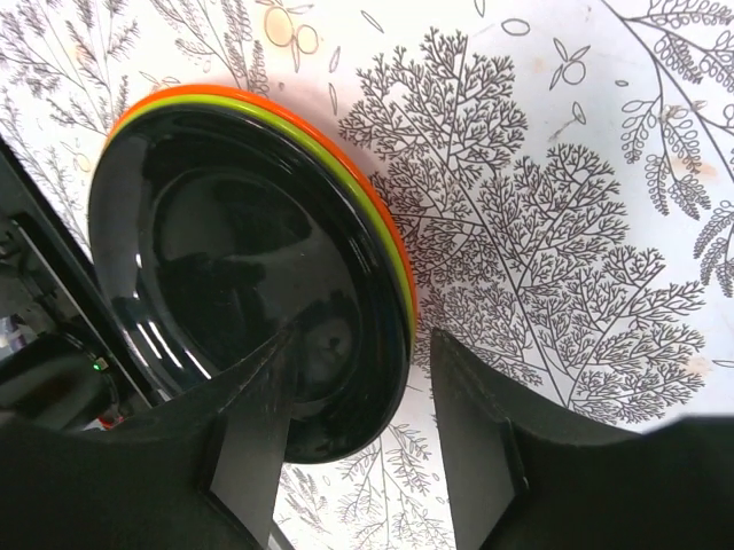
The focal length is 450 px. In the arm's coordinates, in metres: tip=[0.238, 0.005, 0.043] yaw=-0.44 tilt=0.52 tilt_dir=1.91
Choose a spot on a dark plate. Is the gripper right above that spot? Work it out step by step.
Dark plate: pixel (225, 235)
Where the gripper would land: (368, 329)
Error right in the image ≈ -0.064 m
Error up in the image ≈ 0.019 m
Image right, in the arm's axes = (cos(yaw), sin(yaw)) = (cos(-0.44), sin(-0.44)) = (0.905, -0.426)
Image up, in the arm's axes = (-sin(yaw), cos(yaw)) = (0.426, 0.905)
Move = error right · image right + error up · image up = -0.064 · (0.905, -0.426) + 0.019 · (0.426, 0.905) = (-0.050, 0.044) m
Goal = tip + move = (0.238, 0.005) + (-0.050, 0.044) = (0.188, 0.049) m
Length of the move = √((-0.050)² + 0.044²) = 0.067 m
Lined up (within 0.02 m)? 0.067 ≥ 0.02, so no
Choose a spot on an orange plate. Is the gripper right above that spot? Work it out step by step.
Orange plate: pixel (189, 88)
Where the gripper would land: (368, 329)
Error right in the image ≈ -0.069 m
Error up in the image ≈ 0.073 m
Image right, in the arm's axes = (cos(yaw), sin(yaw)) = (cos(-0.44), sin(-0.44)) = (0.905, -0.426)
Image up, in the arm's axes = (-sin(yaw), cos(yaw)) = (0.426, 0.905)
Move = error right · image right + error up · image up = -0.069 · (0.905, -0.426) + 0.073 · (0.426, 0.905) = (-0.031, 0.095) m
Goal = tip + move = (0.238, 0.005) + (-0.031, 0.095) = (0.207, 0.100) m
Length of the move = √((-0.031)² + 0.095²) = 0.100 m
Lined up (within 0.02 m)? 0.100 ≥ 0.02, so no
